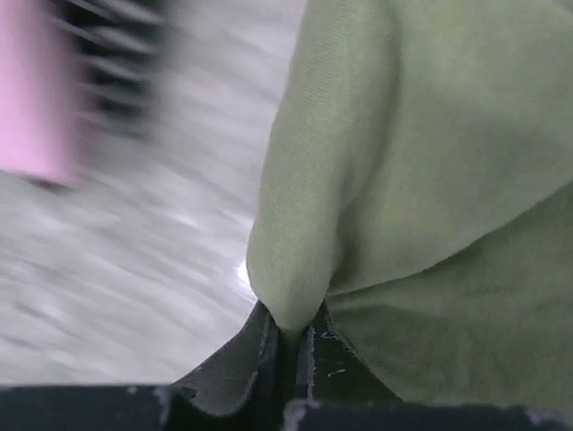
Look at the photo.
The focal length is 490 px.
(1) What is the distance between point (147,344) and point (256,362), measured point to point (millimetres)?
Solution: Close to 132 millimetres.
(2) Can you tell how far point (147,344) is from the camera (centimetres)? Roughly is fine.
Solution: It's roughly 21 centimetres from the lens.
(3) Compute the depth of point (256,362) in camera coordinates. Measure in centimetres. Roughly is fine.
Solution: 9 centimetres, roughly.
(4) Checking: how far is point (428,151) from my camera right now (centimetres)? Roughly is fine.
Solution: It's 12 centimetres away.
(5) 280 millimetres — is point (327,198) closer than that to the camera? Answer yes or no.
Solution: yes
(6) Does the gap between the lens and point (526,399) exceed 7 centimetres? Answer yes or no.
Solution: yes
